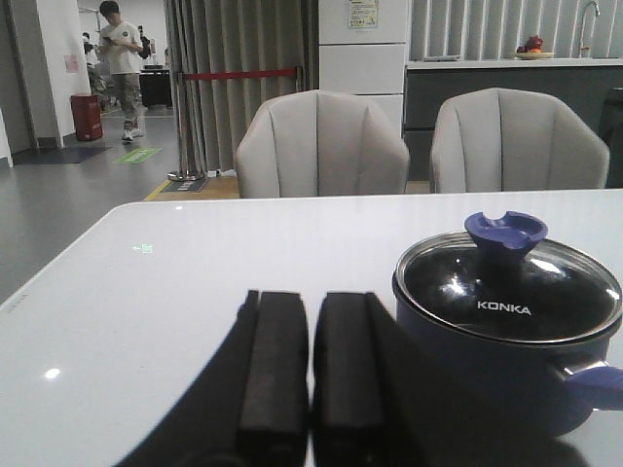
Measured from the camera, the farther of the spot at [458, 321] and the spot at [503, 416] is the spot at [458, 321].
The distance from the camera to the spot at [524, 221] is 0.38 m.
Seen from the camera, the spot at [384, 126] lies at a depth of 1.34 m.
The additional distance from the camera to the spot at [308, 152], beyond the spot at [146, 317], is 0.88 m.
The photo places the spot at [381, 136] at a depth of 1.33 m.
The spot at [458, 321] lies at a distance from the spot at [146, 317] of about 0.34 m.
